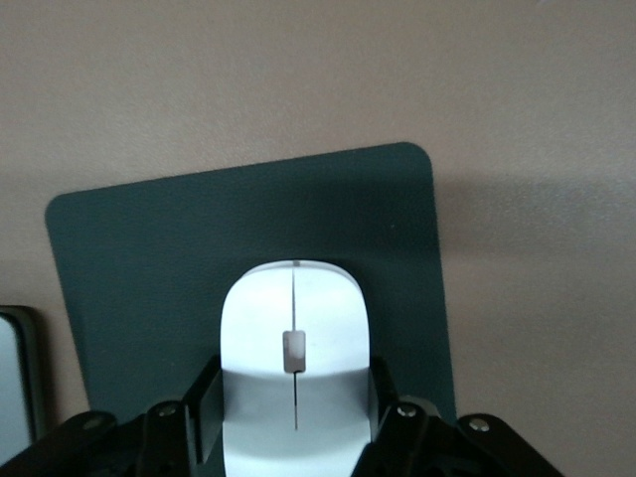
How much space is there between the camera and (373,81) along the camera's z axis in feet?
0.497

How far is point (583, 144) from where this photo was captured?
0.152m

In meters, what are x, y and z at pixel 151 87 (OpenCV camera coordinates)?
(-0.069, -0.063, 0.155)

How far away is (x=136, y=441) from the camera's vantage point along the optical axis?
0.363ft

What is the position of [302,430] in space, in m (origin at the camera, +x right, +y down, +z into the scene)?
(-0.007, 0.074, 0.151)

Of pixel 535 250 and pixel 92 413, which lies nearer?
pixel 92 413

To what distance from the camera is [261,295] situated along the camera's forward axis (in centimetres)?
14.7

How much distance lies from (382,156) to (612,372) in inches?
5.31

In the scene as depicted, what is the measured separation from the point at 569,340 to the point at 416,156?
102 millimetres

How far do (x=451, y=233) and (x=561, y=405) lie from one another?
91 millimetres

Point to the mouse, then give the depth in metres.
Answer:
(295, 348), 0.148 metres

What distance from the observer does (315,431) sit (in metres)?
0.151

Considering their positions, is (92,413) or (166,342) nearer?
(92,413)

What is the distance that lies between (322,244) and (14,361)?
0.136 meters

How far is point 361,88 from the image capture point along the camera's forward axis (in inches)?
5.99

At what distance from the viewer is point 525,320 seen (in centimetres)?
16.2

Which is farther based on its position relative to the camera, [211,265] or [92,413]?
[211,265]

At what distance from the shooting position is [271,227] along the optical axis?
160 millimetres
